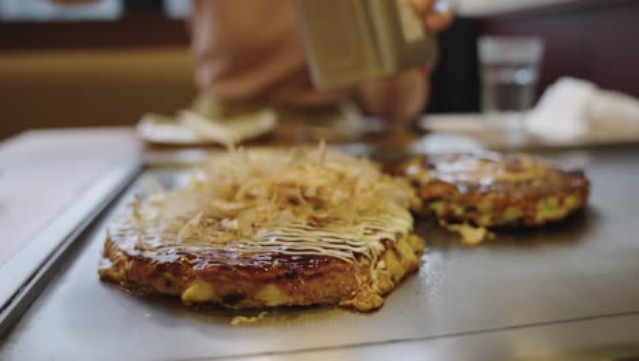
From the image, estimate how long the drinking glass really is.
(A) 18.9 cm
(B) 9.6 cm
(B)

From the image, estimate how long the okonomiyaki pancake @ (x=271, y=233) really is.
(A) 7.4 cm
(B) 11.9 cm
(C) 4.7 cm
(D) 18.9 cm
(D)

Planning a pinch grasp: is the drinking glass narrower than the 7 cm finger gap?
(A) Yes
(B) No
(A)

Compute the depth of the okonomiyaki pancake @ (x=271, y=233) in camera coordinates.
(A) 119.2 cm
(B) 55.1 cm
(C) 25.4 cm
(B)

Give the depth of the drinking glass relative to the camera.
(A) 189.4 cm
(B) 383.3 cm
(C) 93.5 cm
(C)

